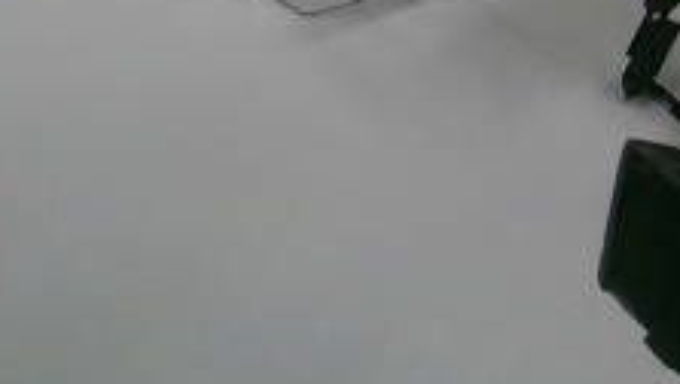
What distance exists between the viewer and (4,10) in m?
0.345

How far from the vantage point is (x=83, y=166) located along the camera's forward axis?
0.256m

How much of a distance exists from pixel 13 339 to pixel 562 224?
203 mm

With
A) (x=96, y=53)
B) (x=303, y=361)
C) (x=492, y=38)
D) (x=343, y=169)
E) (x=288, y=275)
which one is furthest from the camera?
(x=492, y=38)

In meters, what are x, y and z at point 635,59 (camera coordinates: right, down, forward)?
(0.142, -0.066, 0.346)

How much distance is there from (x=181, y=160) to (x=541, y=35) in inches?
9.40

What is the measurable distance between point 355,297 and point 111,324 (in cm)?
8.0

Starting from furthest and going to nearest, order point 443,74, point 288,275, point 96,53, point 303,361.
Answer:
point 443,74, point 96,53, point 288,275, point 303,361

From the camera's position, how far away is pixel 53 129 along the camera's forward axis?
0.891ft

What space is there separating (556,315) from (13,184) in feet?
0.658

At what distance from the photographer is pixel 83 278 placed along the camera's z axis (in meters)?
0.215

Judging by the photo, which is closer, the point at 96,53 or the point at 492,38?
the point at 96,53

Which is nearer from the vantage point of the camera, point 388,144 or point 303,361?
point 303,361

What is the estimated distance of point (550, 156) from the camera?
1.009 ft

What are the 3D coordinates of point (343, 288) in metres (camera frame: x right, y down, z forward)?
(0.000, 0.032, 0.231)

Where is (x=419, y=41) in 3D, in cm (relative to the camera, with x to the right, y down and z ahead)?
(4.3, -8.5, 37.8)

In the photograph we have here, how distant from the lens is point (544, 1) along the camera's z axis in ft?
1.443

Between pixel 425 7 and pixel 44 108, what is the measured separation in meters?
0.241

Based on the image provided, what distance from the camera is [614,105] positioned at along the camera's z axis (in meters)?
0.351

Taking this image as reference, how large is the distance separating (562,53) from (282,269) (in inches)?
9.25

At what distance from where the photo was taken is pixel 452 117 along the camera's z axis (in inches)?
12.66

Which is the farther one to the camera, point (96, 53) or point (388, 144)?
point (96, 53)

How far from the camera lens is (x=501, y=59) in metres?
0.372
